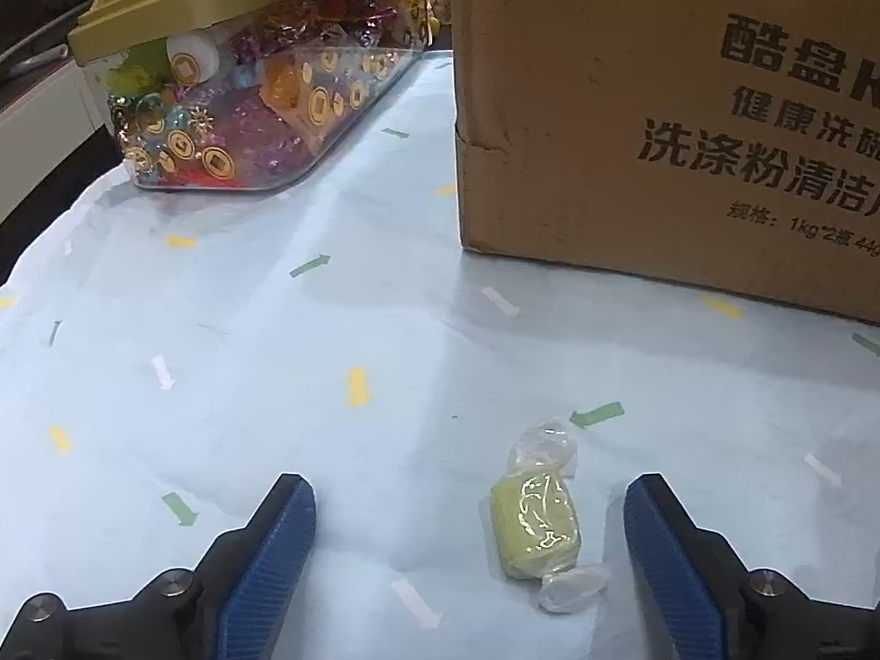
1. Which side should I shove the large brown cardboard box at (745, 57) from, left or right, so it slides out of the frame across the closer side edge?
Left.
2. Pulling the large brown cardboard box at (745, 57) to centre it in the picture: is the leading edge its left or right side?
Left.
